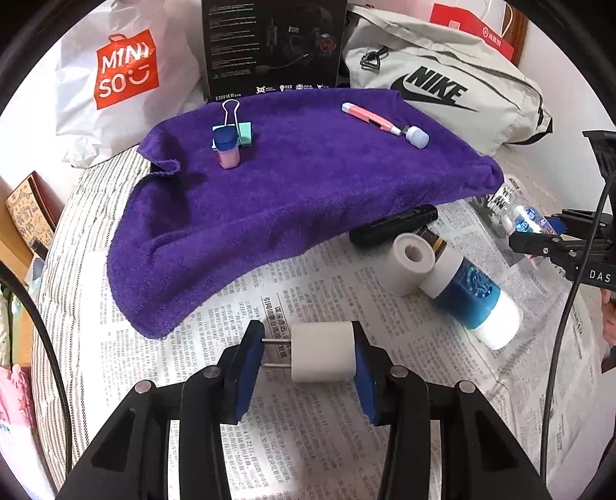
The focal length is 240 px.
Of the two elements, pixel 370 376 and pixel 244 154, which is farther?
pixel 244 154

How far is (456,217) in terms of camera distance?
7.44 inches

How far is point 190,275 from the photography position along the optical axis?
120mm

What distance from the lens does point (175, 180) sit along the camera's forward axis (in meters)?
0.17

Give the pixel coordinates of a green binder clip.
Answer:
(242, 130)

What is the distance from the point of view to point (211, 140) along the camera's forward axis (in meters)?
0.22

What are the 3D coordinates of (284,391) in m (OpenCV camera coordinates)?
(-0.011, 0.066, 0.113)

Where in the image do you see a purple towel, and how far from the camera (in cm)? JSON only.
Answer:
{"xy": [300, 184], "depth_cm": 18.9}

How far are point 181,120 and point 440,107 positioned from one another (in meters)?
0.37

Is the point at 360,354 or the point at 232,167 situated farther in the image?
the point at 232,167

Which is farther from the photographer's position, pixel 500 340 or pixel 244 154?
pixel 244 154

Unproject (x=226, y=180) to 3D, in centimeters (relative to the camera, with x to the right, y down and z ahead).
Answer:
(-6.8, -7.5, 18.9)

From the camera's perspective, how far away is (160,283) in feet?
0.36

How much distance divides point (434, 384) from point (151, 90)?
1.195 feet

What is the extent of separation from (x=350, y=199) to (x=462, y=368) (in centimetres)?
13.2

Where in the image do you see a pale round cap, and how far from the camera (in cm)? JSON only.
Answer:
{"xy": [417, 137], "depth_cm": 23.0}

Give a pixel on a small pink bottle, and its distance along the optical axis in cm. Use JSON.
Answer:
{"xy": [228, 148], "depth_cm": 17.4}

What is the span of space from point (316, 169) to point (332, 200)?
0.08 metres

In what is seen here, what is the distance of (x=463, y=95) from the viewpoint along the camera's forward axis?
226 mm

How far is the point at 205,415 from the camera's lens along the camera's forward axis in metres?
0.05

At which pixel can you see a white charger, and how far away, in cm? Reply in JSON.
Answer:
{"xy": [323, 352], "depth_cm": 9.6}

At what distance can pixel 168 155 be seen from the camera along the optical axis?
17.4 centimetres

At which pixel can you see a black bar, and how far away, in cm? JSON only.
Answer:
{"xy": [392, 227], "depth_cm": 15.8}
